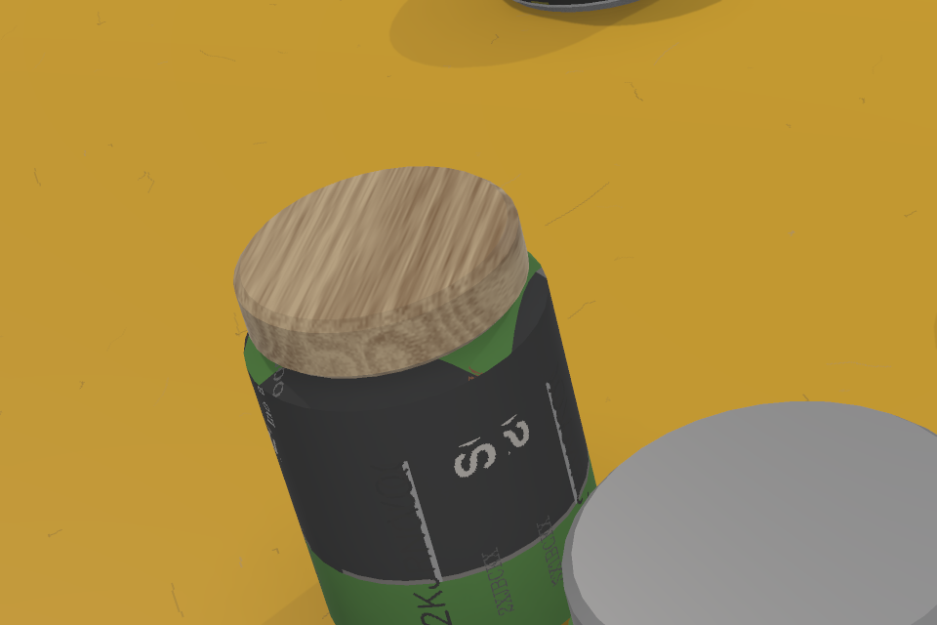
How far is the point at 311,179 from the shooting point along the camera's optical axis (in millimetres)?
704

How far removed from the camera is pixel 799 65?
0.69m

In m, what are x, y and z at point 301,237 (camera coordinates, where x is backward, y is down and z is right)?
(-0.476, -0.016, -0.036)

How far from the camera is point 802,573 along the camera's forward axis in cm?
33.8

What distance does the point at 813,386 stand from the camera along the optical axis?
556mm

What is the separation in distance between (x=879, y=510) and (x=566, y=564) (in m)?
0.05

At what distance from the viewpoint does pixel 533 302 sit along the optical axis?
1.535ft

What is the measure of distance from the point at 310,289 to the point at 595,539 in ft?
0.40

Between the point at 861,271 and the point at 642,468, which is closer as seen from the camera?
the point at 642,468

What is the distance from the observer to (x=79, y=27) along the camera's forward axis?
0.84m

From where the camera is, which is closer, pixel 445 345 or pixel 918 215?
pixel 445 345

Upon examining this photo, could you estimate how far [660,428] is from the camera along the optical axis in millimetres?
556

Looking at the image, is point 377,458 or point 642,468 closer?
point 642,468

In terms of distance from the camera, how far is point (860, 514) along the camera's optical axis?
347 millimetres

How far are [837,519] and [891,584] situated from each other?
18 mm

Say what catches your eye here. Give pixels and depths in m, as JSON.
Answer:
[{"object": "jar", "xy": [417, 398], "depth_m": 0.451}]

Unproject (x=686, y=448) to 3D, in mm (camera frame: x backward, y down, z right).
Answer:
(-370, 23, 37)
